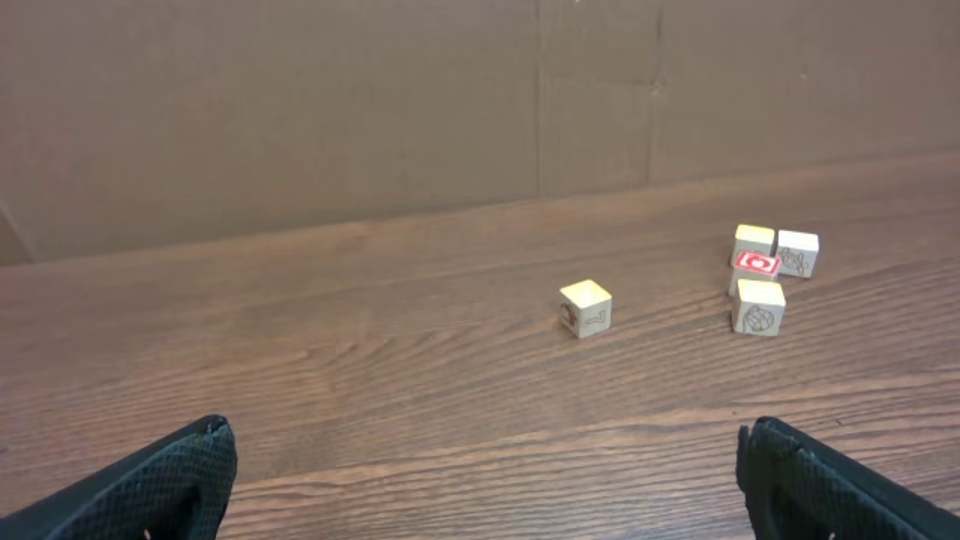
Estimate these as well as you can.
the lone block seen at (584, 309) depth estimate	37 centimeters
side offset the lone block seen at (584, 309)	8 centimeters to the right
